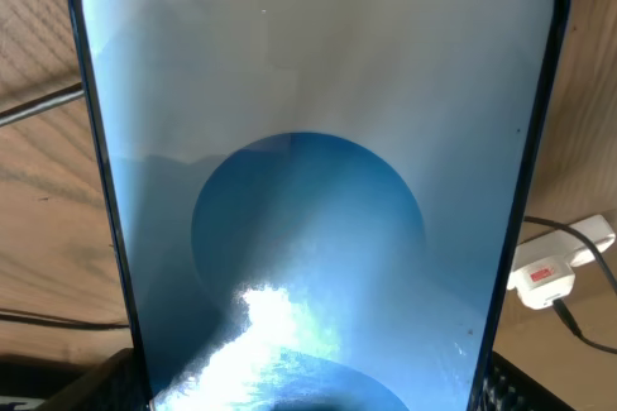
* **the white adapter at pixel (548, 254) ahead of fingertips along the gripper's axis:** 276 millimetres
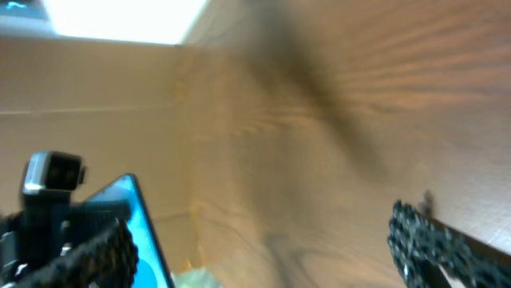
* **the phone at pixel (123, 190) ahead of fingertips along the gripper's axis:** 137 millimetres
